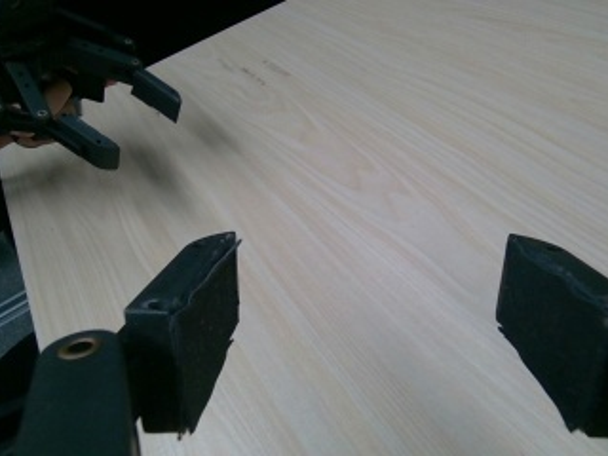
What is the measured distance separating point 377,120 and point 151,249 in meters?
0.21

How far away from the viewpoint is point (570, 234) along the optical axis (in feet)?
0.79

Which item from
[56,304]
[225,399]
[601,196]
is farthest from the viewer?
[56,304]

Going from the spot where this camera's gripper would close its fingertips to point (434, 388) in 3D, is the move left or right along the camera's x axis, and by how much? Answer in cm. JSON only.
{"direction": "right", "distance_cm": 5.1}

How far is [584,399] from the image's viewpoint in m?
0.07

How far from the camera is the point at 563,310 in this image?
2.93 inches

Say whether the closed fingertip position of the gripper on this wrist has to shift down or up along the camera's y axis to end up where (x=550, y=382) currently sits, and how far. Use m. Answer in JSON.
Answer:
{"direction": "down", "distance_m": 0.024}

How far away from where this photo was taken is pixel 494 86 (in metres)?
0.35

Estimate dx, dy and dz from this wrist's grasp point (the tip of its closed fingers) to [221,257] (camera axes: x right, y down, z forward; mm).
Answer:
(-33, 0, -23)

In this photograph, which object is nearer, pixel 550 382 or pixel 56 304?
pixel 550 382

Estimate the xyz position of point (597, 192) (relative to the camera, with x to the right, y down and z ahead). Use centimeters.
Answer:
(19.1, -2.3, 25.6)

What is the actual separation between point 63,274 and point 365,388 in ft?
0.78

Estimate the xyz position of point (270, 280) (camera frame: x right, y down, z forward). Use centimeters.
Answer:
(-2.1, 3.4, 27.0)

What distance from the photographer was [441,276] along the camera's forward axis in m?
0.24

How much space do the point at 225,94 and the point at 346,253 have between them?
250mm

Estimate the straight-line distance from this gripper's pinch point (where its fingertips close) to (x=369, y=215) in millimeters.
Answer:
178

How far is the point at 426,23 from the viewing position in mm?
438

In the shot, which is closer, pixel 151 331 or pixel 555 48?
pixel 151 331

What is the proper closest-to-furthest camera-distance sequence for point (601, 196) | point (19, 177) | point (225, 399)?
point (225, 399)
point (601, 196)
point (19, 177)

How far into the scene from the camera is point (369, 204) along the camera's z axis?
293 millimetres

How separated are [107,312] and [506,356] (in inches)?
9.72

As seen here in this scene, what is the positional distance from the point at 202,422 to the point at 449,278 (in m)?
0.16

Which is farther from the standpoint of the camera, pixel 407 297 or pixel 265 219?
pixel 265 219

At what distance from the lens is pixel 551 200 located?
0.852 ft

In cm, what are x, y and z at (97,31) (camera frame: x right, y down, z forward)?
(-15.2, -14.6, 31.3)

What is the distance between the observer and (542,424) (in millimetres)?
184

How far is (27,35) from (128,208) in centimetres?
13.6
